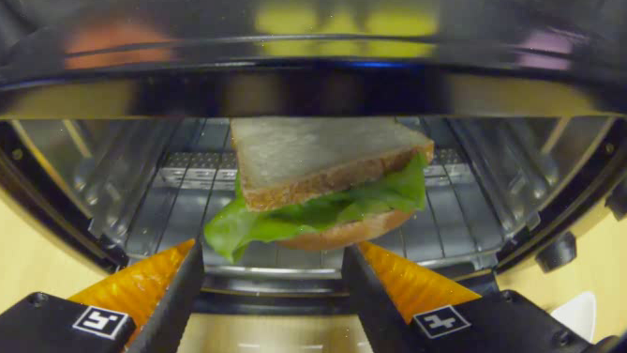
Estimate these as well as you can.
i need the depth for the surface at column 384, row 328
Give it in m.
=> ~0.094m
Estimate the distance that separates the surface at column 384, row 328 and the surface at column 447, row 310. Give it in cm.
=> ~2.4cm
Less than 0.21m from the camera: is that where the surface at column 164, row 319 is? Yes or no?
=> Yes
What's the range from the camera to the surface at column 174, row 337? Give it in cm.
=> ~8.9cm
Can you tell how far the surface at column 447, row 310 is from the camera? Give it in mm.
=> ~82mm
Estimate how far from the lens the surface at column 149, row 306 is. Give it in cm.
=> ~8.6cm
